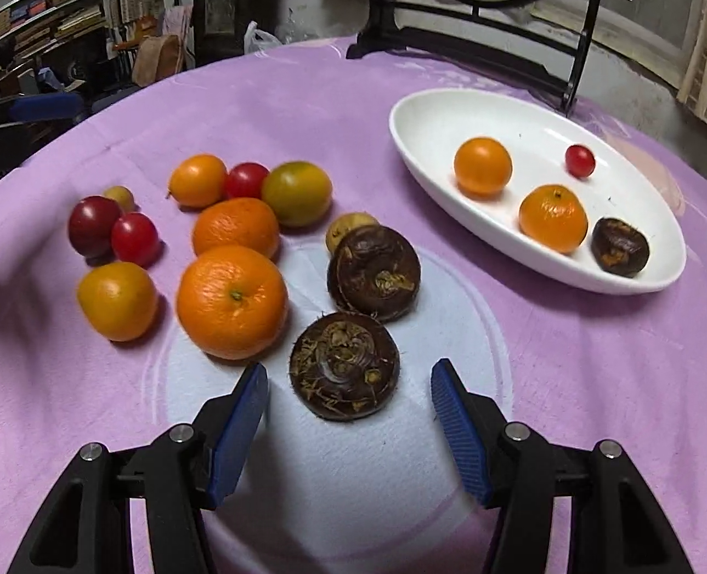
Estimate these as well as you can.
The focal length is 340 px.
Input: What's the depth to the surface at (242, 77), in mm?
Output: 356
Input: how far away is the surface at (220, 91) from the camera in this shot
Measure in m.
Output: 0.326
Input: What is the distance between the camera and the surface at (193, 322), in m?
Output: 0.115
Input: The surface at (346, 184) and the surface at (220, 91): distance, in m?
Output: 0.248
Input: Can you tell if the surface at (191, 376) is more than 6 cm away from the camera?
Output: Yes.
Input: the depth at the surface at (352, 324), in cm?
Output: 12.7
